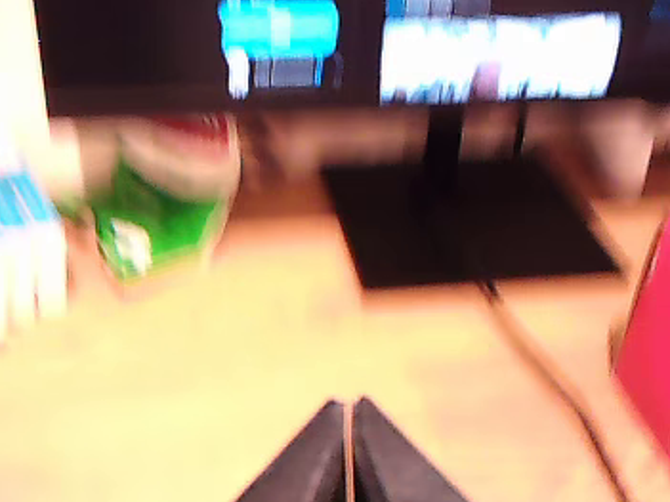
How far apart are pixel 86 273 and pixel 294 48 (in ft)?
0.682

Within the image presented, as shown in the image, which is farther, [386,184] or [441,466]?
[386,184]

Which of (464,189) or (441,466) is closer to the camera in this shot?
(441,466)

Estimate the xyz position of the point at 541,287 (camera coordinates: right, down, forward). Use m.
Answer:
(0.139, 0.025, 0.584)

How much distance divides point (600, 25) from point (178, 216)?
0.985 feet

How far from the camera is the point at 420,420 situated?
477 mm

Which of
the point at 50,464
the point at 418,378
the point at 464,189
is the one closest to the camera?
the point at 50,464

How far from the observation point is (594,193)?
69.2 centimetres

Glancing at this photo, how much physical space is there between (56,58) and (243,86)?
0.339 ft

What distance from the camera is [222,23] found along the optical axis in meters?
0.477

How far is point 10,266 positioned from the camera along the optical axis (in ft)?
1.641

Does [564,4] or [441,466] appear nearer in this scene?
[441,466]

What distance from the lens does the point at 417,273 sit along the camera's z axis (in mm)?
581

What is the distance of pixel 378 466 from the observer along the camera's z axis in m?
0.107

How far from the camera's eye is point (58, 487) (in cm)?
42.6

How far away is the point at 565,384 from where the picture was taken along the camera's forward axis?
0.507m

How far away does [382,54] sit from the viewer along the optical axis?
50.4 cm

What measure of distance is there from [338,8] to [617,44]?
0.578 feet

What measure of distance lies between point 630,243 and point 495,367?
7.34 inches

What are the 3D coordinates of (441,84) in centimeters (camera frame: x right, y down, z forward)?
(6.5, -10.1, 52.1)

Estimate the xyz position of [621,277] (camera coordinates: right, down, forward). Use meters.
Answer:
(0.196, 0.018, 0.593)

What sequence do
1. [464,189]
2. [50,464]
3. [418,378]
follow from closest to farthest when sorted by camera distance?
1. [50,464]
2. [418,378]
3. [464,189]

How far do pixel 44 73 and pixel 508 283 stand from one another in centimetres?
32.0
